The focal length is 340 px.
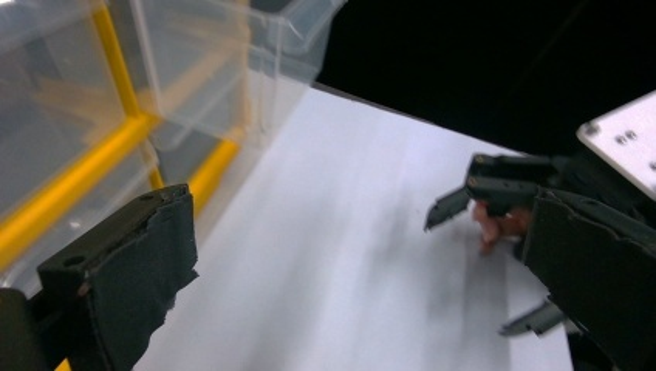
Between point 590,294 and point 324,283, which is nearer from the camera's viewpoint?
point 590,294

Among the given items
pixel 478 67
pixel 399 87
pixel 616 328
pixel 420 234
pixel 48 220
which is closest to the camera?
pixel 616 328

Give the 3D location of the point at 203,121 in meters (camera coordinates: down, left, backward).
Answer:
(-0.037, 0.071, -0.194)

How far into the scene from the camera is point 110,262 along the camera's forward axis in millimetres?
60

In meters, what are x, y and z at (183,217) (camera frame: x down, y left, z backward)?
(0.008, 0.037, -0.087)

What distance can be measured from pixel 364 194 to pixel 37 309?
304 millimetres

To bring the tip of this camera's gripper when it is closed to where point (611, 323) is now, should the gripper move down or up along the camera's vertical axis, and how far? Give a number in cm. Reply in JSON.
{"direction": "down", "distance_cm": 2.0}

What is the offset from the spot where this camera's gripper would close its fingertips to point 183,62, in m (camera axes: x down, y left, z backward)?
(-0.069, 0.084, -0.058)

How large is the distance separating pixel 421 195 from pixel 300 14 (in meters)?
0.251

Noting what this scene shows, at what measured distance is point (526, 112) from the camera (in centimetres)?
118.7

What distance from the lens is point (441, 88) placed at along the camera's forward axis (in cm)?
121.6

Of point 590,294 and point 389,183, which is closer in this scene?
point 590,294

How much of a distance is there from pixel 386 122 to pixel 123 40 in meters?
0.321

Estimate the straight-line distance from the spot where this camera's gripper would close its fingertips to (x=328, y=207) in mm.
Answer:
215

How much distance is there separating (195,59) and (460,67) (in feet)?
3.755

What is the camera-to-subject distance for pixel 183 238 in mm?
87

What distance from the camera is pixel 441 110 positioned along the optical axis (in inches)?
50.64

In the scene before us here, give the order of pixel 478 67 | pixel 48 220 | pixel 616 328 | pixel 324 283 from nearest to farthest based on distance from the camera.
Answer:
1. pixel 616 328
2. pixel 48 220
3. pixel 324 283
4. pixel 478 67

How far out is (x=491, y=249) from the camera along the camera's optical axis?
31.8cm

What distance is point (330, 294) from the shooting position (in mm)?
270

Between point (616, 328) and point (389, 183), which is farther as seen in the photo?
point (389, 183)

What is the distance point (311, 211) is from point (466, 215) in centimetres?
16.1

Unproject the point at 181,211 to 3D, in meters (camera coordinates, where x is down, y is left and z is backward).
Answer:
(0.007, 0.037, -0.086)

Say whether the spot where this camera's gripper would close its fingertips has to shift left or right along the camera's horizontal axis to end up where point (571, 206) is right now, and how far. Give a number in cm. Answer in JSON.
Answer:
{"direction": "right", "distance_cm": 4.5}

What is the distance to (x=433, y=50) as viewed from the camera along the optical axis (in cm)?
111.4

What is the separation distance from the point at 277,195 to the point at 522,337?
0.243 metres

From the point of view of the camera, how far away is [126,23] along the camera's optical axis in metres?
0.160
